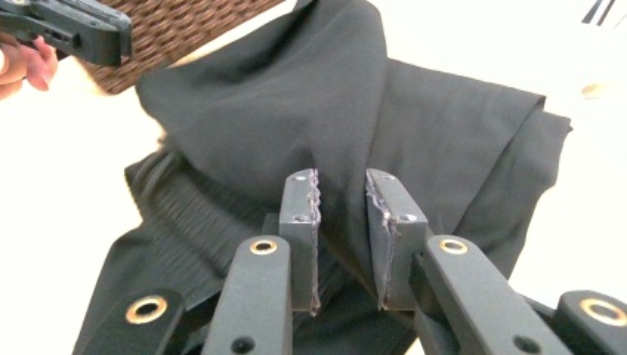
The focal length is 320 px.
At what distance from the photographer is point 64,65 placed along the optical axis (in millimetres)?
440

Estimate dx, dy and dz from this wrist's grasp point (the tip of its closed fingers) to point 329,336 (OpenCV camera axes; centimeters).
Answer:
(-0.1, 6.6, 3.4)

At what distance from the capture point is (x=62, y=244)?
0.812 feet

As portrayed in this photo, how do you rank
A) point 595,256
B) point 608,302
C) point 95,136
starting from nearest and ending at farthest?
point 608,302 → point 595,256 → point 95,136

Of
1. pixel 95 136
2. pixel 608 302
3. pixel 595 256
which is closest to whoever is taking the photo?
pixel 608 302

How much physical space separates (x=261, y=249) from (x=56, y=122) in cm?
40.6

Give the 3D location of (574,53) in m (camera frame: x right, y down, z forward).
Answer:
(0.225, -0.106, 0.275)

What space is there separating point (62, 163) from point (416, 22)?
388mm

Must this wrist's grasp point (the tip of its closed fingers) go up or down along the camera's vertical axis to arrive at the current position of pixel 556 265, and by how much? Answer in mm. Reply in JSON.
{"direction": "down", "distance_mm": 42}

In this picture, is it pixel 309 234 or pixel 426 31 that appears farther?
pixel 426 31

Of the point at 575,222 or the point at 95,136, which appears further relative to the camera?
the point at 95,136

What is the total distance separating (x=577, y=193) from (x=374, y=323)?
0.515ft

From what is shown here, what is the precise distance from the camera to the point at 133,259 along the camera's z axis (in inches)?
7.40

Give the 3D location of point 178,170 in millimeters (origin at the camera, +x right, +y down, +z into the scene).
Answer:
(-86, -4, 205)

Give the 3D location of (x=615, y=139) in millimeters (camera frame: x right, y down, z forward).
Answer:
(206, -25, 218)

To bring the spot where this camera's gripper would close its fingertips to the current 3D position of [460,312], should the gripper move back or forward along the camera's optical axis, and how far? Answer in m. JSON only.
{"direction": "back", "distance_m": 0.060}

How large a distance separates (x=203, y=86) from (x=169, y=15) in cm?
18.3

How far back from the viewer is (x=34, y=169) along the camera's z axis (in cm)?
31.1

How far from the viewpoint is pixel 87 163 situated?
11.91 inches

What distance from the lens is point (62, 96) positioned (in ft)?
1.273

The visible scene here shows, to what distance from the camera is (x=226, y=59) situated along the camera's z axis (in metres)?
0.241

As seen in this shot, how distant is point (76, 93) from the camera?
1.270 feet

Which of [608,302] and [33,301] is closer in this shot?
[608,302]

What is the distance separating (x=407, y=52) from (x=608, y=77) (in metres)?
0.160

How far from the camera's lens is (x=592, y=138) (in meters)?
0.221

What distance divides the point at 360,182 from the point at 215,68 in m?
0.177

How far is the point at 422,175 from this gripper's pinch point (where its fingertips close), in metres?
0.082
